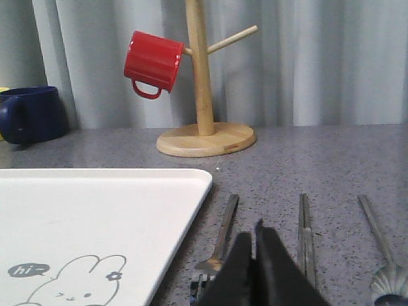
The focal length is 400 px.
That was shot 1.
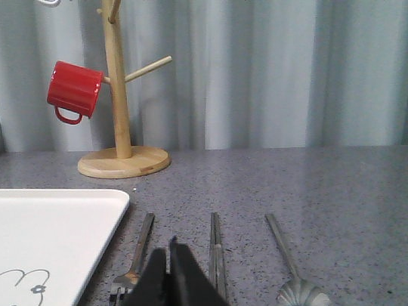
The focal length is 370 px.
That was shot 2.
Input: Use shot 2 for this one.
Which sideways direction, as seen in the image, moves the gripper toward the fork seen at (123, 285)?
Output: left
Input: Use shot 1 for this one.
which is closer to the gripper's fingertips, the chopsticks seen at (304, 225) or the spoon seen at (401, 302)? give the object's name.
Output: spoon
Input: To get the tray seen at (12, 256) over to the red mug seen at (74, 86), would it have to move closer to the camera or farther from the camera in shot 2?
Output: farther
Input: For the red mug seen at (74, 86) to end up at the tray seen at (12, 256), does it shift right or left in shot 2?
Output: left
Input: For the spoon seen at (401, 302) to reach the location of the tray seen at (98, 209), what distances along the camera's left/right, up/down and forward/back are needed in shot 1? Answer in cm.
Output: left: 24.5, up: 3.4, forward: 15.6
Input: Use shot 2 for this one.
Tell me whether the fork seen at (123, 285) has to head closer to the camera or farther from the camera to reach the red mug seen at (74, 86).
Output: farther
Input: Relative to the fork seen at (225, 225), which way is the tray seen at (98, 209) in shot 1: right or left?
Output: left
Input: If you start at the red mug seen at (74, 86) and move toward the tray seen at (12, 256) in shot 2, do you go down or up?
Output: down
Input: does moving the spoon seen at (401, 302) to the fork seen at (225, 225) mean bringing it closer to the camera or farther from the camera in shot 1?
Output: farther
